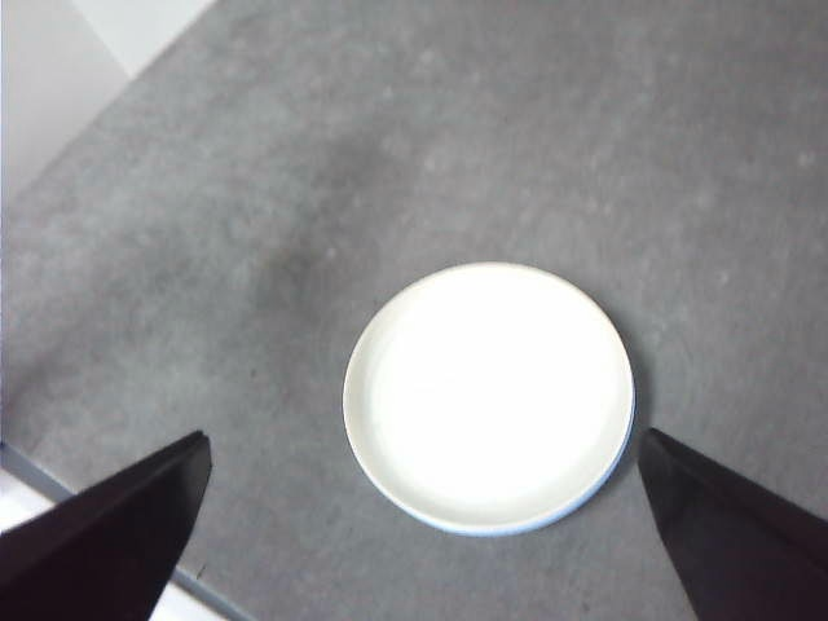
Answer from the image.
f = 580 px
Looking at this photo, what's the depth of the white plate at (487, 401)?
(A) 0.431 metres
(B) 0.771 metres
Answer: A
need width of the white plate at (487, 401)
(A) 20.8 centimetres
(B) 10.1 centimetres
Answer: A
